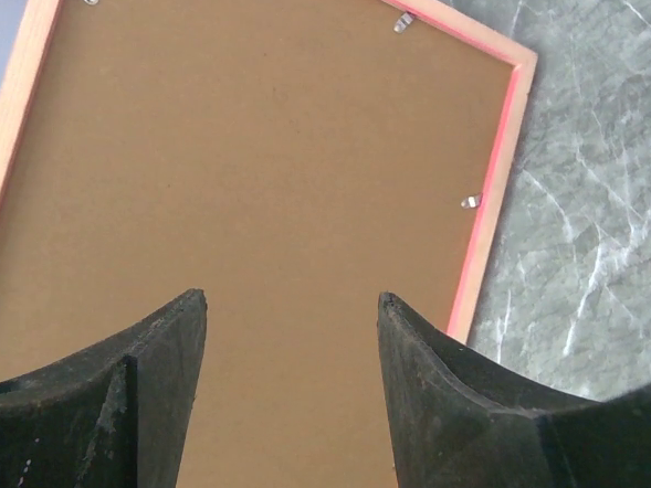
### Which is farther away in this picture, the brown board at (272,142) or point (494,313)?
Point (494,313).

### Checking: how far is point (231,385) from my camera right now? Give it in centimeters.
30.4 centimetres.

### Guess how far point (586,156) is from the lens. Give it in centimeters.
36.0 centimetres.

